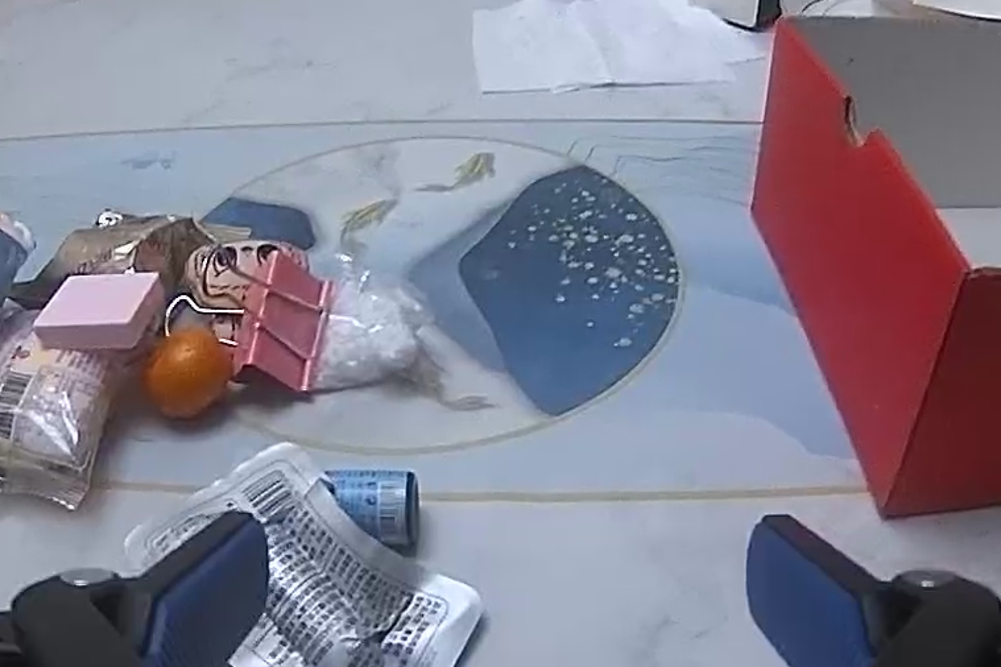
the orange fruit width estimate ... 3.6 centimetres.
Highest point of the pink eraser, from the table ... 5.1 centimetres.
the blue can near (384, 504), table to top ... 2.6 centimetres.
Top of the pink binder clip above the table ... 4.1 centimetres.
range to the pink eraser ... 35.5 centimetres.
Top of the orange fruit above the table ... 3.3 centimetres.
